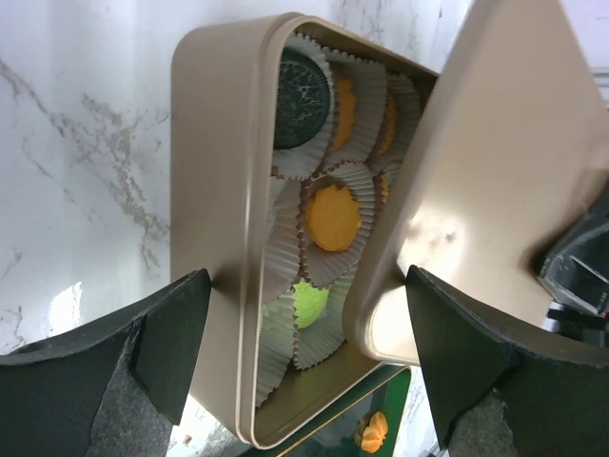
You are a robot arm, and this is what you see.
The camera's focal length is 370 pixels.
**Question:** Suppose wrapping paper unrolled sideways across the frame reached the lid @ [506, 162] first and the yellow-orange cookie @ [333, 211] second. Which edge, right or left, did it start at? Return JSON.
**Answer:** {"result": "right"}

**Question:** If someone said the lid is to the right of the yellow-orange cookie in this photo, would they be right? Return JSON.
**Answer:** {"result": "yes"}

